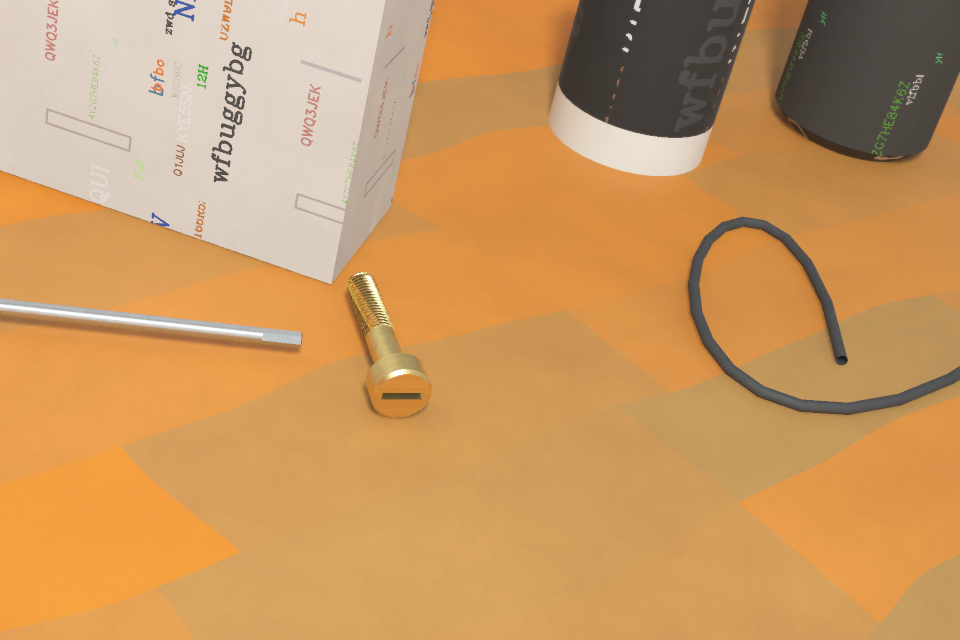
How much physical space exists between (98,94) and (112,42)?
0.016 meters

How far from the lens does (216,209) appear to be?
405 millimetres

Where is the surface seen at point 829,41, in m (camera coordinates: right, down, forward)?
(0.128, -0.102, 0.540)

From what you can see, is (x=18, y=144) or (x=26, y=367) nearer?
(x=26, y=367)

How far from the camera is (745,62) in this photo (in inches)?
24.29

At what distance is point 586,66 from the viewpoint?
0.498 meters

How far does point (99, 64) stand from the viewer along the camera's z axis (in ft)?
1.288

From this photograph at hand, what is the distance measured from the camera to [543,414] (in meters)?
0.379

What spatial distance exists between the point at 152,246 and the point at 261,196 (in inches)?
1.34

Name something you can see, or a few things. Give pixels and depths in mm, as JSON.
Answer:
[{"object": "bolt", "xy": [392, 368], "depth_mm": 357}]

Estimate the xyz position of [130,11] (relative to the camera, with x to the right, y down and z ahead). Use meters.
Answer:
(-0.091, -0.080, 0.382)

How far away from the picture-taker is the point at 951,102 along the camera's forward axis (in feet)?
2.068

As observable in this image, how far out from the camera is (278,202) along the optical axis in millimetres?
398

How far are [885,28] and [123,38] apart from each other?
277 millimetres

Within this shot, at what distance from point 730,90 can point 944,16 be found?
0.307ft

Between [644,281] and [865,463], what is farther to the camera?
[644,281]

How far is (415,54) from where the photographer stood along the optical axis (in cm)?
41.3

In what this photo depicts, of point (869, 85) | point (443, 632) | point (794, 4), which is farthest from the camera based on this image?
point (794, 4)
